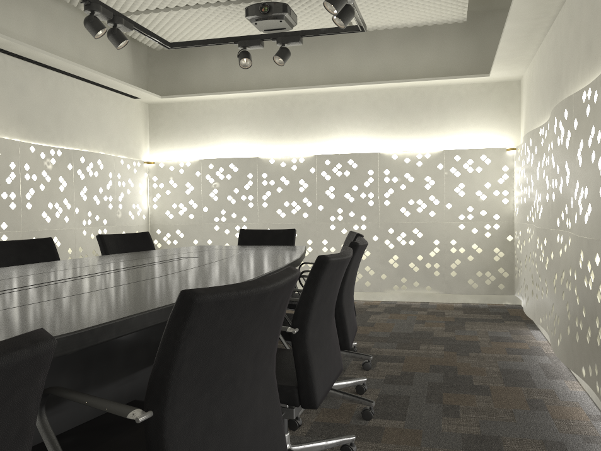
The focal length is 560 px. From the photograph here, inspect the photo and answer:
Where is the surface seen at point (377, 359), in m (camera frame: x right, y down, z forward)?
(0.45, 0.79, 3.28)

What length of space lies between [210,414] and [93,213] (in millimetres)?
4256

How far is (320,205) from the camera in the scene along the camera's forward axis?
5493 millimetres

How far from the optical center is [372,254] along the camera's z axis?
523cm

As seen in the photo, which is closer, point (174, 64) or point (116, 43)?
point (116, 43)

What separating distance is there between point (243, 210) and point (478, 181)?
225 cm

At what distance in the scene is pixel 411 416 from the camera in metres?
2.37

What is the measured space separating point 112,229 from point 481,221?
11.1 feet

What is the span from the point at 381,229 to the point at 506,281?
1.19 meters

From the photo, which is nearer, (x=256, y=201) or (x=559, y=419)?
(x=559, y=419)

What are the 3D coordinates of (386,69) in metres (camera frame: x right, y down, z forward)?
(0.82, -1.48, 5.29)

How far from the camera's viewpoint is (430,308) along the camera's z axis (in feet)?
16.1

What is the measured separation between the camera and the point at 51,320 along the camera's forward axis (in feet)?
3.93

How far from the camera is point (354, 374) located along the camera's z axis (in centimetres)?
299

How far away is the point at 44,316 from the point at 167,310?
10.7 inches

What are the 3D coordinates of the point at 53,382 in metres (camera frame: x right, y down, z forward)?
(-0.62, 0.39, 1.41)

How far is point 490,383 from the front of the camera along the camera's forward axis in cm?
279

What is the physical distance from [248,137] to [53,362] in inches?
174

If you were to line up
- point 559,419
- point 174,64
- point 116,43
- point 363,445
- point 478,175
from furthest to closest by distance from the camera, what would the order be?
point 174,64 > point 478,175 > point 116,43 > point 559,419 > point 363,445

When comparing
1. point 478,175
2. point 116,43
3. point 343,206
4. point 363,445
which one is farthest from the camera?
point 343,206

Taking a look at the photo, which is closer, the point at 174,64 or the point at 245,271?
the point at 245,271

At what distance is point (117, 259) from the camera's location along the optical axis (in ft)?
8.94

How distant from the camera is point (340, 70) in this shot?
17.7 ft
